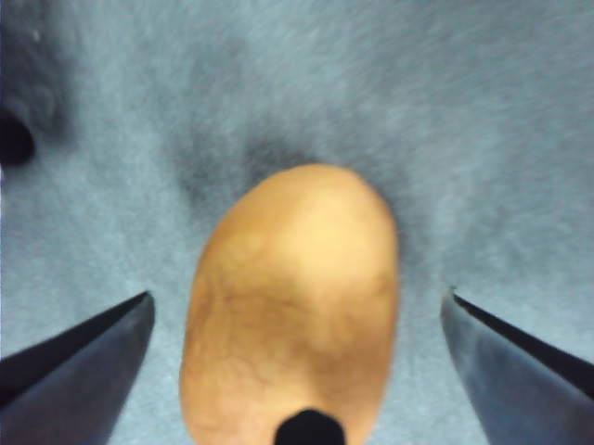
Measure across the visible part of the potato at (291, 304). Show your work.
Actual size ≈ 5.5 cm
Opposite edges: (189, 304), (396, 304)
Size in pixels = 396 - 189 = 207 px
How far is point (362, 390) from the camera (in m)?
0.100
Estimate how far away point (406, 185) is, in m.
0.142
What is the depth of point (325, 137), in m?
0.145
